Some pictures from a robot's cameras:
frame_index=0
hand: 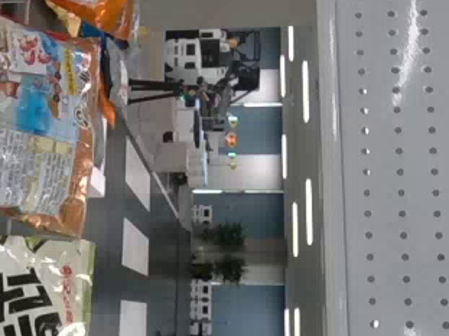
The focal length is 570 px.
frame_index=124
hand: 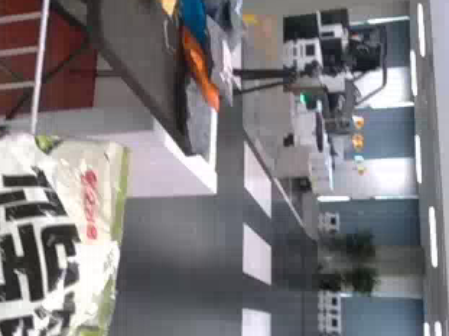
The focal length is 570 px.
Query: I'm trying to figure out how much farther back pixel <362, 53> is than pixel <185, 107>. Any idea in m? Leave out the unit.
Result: 0.663
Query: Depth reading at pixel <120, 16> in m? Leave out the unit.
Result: 1.207
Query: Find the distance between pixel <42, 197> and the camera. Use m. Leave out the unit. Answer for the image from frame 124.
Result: 0.297
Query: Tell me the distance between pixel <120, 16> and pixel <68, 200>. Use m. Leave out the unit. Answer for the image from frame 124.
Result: 0.971
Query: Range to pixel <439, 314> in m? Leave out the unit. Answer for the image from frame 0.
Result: 0.412
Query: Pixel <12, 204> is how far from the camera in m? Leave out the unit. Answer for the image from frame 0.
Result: 0.397
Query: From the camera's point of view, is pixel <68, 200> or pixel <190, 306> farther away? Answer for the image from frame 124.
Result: pixel <190, 306>
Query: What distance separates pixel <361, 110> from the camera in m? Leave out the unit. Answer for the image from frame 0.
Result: 0.452
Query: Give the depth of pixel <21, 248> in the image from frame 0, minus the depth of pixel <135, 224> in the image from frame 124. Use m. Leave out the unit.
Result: -2.840
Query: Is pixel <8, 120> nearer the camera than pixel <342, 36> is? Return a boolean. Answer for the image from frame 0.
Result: True
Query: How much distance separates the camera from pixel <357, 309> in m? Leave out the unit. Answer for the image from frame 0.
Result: 0.416
